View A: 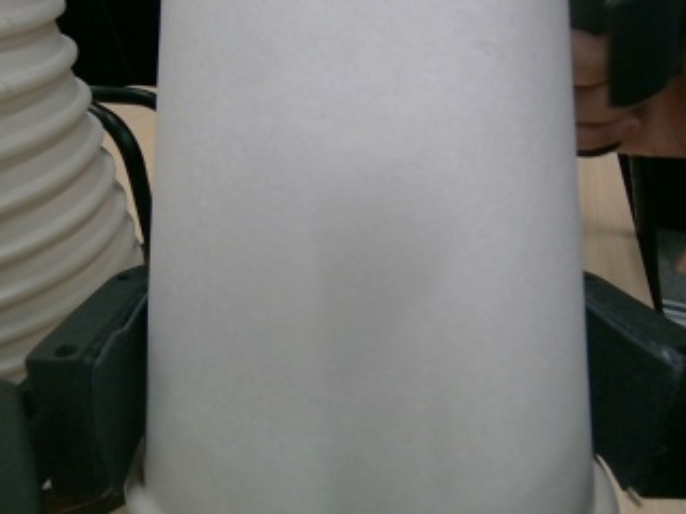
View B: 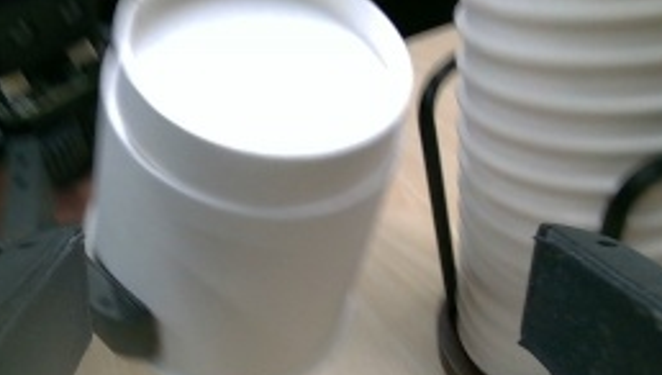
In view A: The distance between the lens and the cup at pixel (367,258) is 2.3in.
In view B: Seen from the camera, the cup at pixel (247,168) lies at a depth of 3.8in.
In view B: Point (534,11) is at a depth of 6.0in.
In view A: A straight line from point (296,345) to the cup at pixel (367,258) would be 0.6in long.
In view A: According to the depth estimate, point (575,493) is 2.7in from the camera.
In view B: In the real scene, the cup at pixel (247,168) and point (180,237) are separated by 1.0in, point to point.
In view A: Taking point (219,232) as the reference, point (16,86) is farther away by 1.5in.
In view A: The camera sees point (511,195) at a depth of 2.5in.
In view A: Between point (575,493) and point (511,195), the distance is 1.7in.
